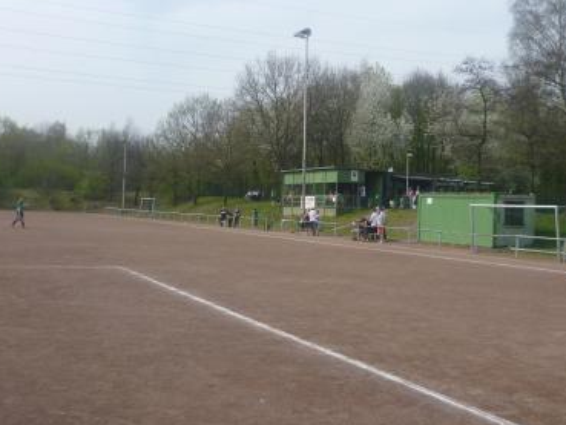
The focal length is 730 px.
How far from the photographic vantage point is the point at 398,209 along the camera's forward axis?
4803cm

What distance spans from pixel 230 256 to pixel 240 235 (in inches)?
603

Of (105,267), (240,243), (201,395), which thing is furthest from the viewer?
(240,243)

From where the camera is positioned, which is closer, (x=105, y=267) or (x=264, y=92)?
(x=105, y=267)

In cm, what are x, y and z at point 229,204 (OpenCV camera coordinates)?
(-504, -74, 6862)

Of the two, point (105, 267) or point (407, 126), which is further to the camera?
point (407, 126)

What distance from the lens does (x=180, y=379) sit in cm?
687

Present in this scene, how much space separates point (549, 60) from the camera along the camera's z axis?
37197mm

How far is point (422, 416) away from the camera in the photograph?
5912mm

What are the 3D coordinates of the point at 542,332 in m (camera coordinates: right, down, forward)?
(3.56, 1.64, 10.06)

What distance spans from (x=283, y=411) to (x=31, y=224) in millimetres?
39733

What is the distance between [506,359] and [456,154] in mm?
39198

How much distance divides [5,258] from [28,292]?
6.81 metres

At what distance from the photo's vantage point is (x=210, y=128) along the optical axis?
74.6 meters

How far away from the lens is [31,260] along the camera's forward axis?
18652mm

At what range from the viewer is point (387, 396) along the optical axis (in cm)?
648

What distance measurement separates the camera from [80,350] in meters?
8.00

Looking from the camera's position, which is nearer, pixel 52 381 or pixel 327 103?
pixel 52 381

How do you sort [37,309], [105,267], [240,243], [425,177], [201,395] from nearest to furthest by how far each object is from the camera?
1. [201,395]
2. [37,309]
3. [105,267]
4. [240,243]
5. [425,177]

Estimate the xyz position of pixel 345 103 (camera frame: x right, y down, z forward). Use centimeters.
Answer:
(594, -1029, 6850)

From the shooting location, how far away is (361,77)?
6840 centimetres

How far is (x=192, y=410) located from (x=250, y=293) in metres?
7.43

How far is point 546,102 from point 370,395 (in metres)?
35.1
